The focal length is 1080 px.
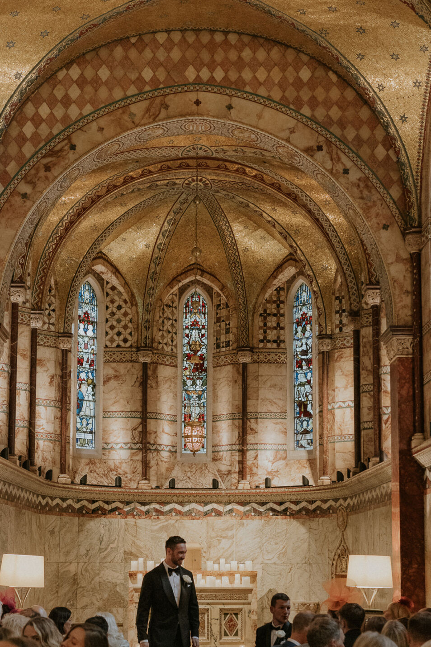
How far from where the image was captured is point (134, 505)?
20688 mm

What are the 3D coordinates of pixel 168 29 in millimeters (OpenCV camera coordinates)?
(-658, -4110, 15527)

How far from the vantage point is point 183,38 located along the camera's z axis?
15.6 metres

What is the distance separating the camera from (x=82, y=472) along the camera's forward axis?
22.1m

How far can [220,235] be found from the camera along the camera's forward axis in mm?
22821

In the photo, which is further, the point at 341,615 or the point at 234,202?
the point at 234,202

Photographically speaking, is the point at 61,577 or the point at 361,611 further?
the point at 61,577

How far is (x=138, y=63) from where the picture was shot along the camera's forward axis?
1549cm

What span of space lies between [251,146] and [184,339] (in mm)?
7841

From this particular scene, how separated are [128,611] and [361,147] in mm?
9422

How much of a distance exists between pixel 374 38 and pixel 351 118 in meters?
1.35

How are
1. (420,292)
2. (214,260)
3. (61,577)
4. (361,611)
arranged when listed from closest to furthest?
(361,611)
(420,292)
(61,577)
(214,260)

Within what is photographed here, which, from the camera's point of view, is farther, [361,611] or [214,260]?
[214,260]

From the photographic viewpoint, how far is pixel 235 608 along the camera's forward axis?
17641 millimetres

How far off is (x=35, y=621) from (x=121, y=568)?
14.2m

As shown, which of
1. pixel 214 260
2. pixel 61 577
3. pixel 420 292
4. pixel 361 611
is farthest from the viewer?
pixel 214 260

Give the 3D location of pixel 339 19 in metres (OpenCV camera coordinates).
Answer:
(1.59, -3.87, 14.21)

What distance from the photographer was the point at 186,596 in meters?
9.85

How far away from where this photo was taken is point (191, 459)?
23074mm

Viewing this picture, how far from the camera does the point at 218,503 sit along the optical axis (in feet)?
68.5

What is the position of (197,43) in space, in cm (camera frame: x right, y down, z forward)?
(-26, -392, 1556)

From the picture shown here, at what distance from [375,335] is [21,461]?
20.2 ft

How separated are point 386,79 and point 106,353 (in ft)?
33.8
